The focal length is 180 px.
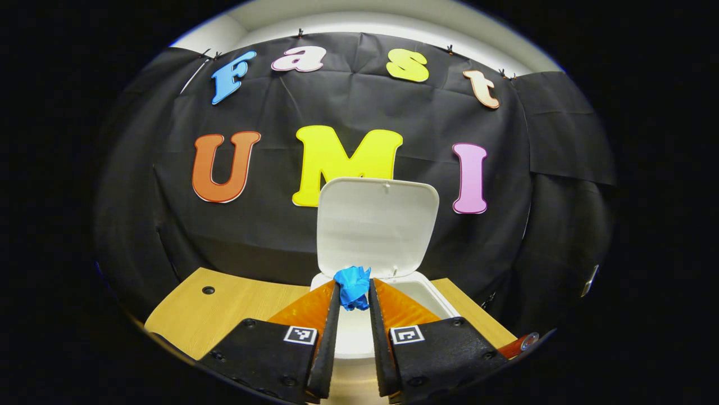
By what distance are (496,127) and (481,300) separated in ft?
3.657

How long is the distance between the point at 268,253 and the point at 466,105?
1.077 m

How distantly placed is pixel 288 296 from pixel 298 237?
0.256 m

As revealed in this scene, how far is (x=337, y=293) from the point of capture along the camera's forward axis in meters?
0.119

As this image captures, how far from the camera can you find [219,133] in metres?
0.505

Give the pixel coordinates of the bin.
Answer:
(418, 292)

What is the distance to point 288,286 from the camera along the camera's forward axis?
61.1 centimetres

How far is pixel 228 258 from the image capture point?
0.580 meters

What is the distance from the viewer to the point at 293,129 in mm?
539

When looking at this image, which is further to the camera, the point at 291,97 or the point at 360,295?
the point at 291,97

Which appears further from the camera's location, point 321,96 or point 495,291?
point 495,291

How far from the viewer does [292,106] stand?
0.527m

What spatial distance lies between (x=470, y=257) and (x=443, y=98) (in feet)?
2.621

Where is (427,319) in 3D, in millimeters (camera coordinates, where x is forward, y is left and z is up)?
(78, -39, -73)

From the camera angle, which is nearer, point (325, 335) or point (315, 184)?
point (325, 335)

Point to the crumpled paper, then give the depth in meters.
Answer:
(353, 286), 0.127 meters

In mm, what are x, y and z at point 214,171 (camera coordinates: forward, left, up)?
(524, 569, 152)

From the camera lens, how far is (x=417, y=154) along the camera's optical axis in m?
0.587

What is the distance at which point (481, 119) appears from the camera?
1.903 ft
